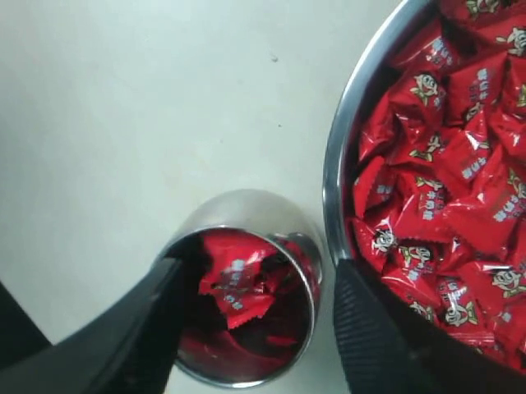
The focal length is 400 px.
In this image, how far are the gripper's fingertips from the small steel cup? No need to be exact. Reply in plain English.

Distance from the fingertips to the small steel cup: 0.06 m.

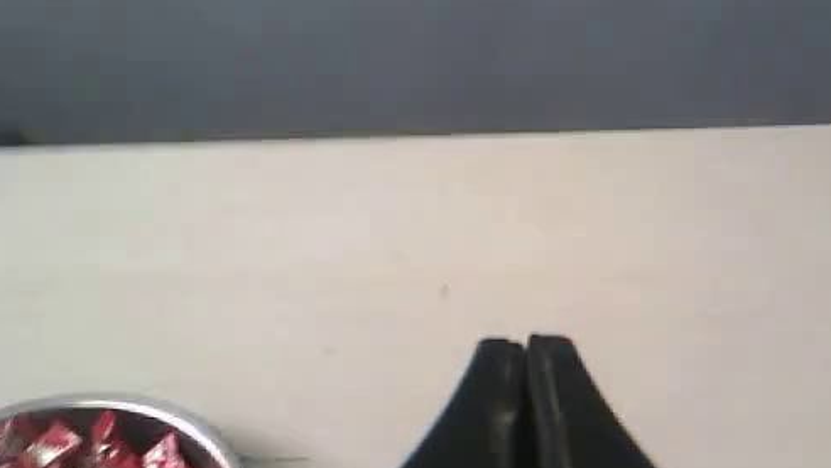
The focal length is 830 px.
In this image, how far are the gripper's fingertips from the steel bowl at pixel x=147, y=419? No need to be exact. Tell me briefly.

Distance from the fingertips to the steel bowl: 0.39 m.

